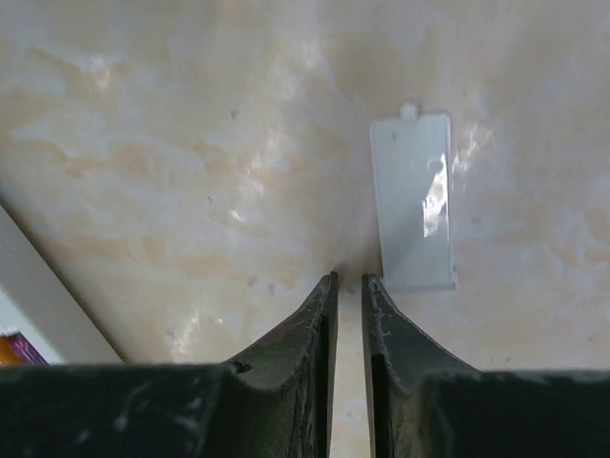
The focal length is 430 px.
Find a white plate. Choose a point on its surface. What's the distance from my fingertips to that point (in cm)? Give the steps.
Where the fingertips would meet: pixel (349, 282), depth ≈ 14.9 cm
White plate: pixel (413, 205), depth ≈ 13.9 cm
Forward = object depth - fingertip depth = 13.9 - 14.9 = -1.0 cm
Right of the fingertips ≈ 2.1 cm
Down from the fingertips ≈ -2.6 cm
Total distance = √(forward² + right² + down²) = √((-1.0)² + 2.1² + (-2.6)²) = 3.5 cm
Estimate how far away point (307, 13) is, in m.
0.12
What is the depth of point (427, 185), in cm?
13.6
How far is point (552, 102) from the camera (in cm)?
12.5
